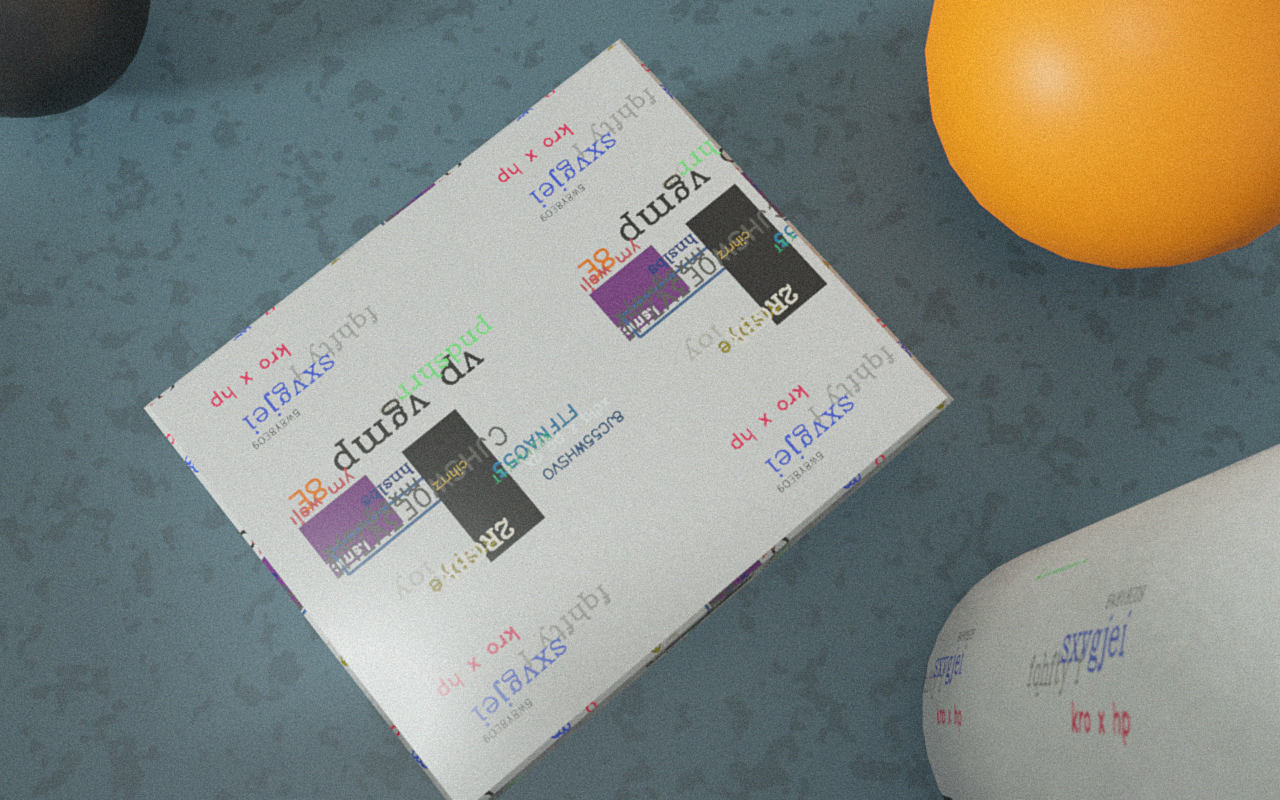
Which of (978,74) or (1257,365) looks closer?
(978,74)

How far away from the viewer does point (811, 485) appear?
0.19m

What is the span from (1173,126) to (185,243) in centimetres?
15.5

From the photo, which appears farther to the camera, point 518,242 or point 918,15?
point 918,15

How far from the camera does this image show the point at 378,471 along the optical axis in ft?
0.61

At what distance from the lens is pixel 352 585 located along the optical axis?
18.4 cm

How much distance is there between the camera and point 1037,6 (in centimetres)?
17.6

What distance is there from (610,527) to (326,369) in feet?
0.15

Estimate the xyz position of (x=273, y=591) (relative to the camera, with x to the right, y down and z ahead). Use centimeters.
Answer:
(-5.8, 3.0, 21.2)

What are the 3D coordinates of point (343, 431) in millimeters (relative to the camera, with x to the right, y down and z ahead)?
(-42, 4, 189)

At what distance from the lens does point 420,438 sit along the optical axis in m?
0.19

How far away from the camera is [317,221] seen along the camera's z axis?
8.88 inches

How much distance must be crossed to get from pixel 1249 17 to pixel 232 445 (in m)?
0.15

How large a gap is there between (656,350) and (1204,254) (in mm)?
80

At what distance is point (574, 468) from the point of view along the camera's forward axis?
187 mm

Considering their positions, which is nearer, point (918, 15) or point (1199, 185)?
point (1199, 185)

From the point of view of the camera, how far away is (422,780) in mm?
205
